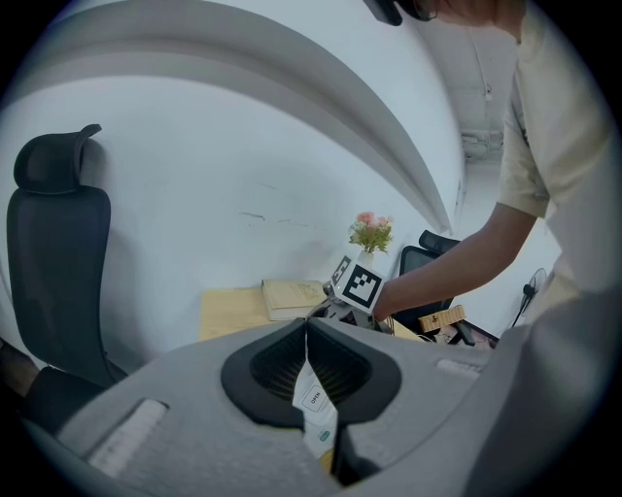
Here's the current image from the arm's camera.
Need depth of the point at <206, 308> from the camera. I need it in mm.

approximately 337 mm

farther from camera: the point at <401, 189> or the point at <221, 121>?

the point at <401, 189>

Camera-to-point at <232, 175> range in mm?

approximately 360 mm

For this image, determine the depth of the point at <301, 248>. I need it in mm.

approximately 561 mm

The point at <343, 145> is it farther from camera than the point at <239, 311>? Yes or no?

yes

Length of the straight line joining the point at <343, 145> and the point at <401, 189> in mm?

approximately 585 mm

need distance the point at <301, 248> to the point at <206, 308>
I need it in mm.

approximately 375 mm

